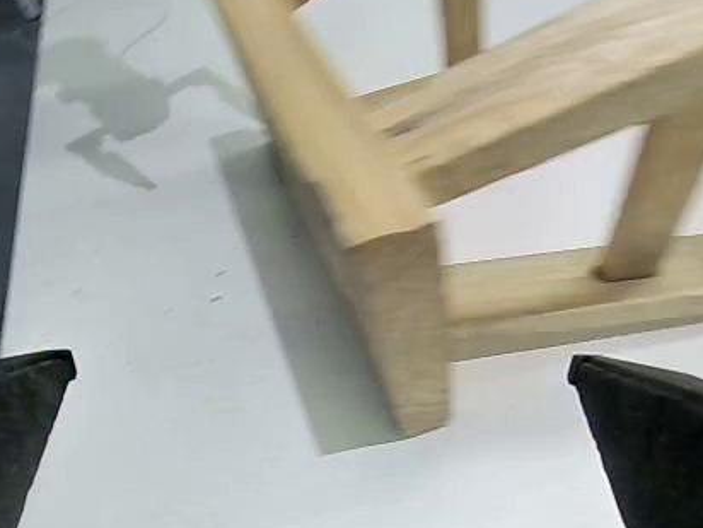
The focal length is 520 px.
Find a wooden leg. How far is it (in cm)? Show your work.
Position in the image: (678, 142)
Endpoints: (635, 169), (690, 192)
Span in the image = sqrt((690 - 635)^2 + (192 - 169)^2) = 60 px
Actual span ≈ 2.2 cm
Distance from the camera = focal length * actual span / span in the image = 520 * 2.2 / 60 = 19.1 cm
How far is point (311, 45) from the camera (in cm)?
18.3
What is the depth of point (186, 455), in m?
0.224
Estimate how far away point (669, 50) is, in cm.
12.7
